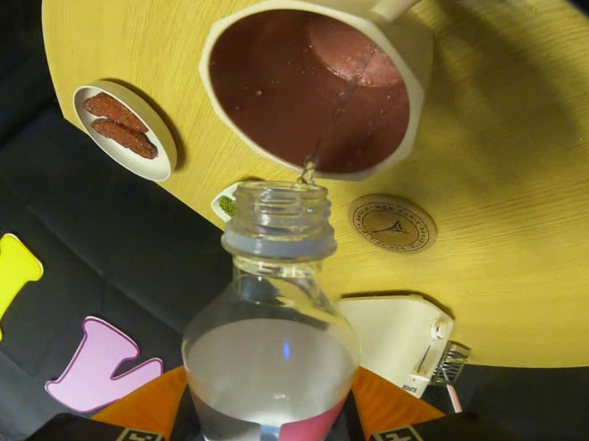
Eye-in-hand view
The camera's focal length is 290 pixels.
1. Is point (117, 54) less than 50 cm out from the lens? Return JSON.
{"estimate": true}
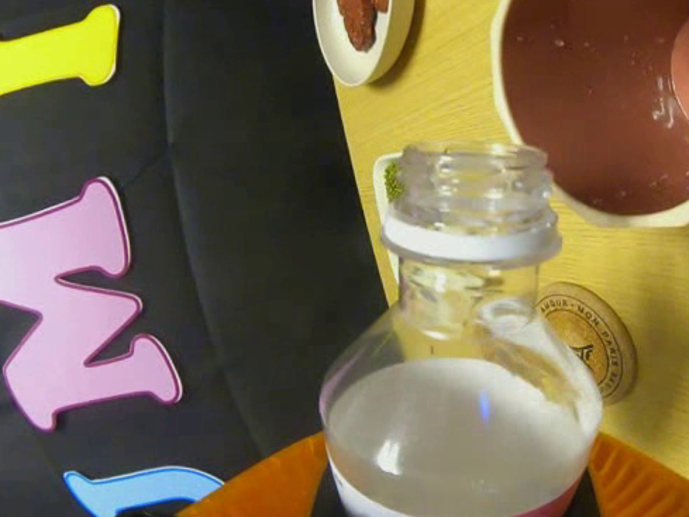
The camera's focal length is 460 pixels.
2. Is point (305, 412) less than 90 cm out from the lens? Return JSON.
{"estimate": true}
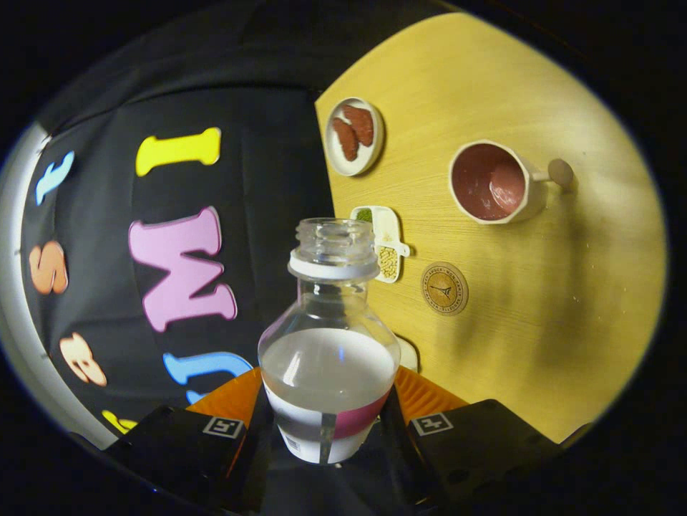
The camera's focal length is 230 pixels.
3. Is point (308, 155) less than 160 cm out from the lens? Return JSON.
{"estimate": true}
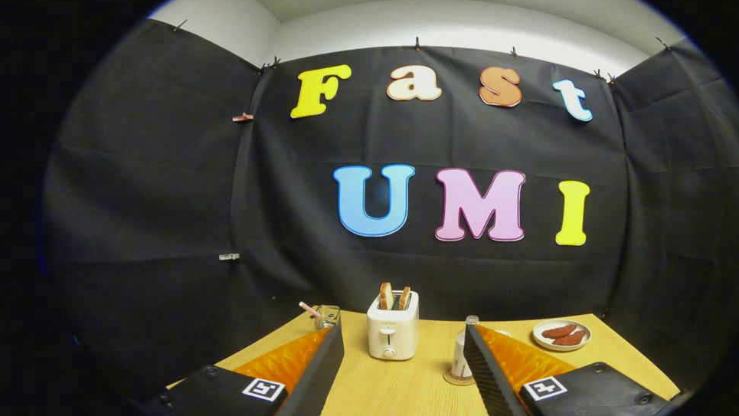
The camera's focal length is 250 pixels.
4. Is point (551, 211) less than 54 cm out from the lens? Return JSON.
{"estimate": false}
